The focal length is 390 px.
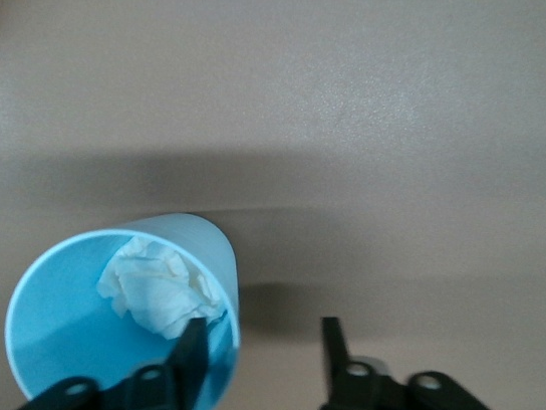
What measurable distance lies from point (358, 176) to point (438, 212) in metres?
0.05

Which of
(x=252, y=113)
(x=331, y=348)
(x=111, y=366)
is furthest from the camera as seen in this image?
(x=252, y=113)

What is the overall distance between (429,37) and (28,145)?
0.20m

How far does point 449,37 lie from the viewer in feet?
0.60

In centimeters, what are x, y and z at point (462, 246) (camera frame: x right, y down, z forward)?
(9.9, 2.2, 20.0)

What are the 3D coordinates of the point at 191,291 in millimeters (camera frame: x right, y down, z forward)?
(-39, 41, 188)

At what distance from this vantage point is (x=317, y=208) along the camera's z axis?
198 millimetres

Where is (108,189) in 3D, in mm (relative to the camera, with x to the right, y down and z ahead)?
(-83, -8, 200)

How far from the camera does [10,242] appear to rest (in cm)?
20.6

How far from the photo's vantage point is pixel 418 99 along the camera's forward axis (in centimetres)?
18.8

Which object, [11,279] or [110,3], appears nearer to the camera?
[110,3]

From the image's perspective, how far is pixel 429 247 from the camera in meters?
0.20

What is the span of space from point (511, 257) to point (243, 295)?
144mm

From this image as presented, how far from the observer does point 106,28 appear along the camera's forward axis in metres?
0.19

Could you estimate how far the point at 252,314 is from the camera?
0.21m

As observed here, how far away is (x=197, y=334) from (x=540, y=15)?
8.42 inches

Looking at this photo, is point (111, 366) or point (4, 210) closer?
point (111, 366)

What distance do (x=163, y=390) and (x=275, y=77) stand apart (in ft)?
0.46

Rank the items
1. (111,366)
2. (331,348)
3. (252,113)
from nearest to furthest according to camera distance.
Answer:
1. (331,348)
2. (111,366)
3. (252,113)

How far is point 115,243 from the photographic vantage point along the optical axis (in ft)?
0.60

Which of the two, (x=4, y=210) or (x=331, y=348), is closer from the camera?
(x=331, y=348)

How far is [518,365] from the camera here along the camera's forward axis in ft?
0.69

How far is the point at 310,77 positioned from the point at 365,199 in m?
0.07
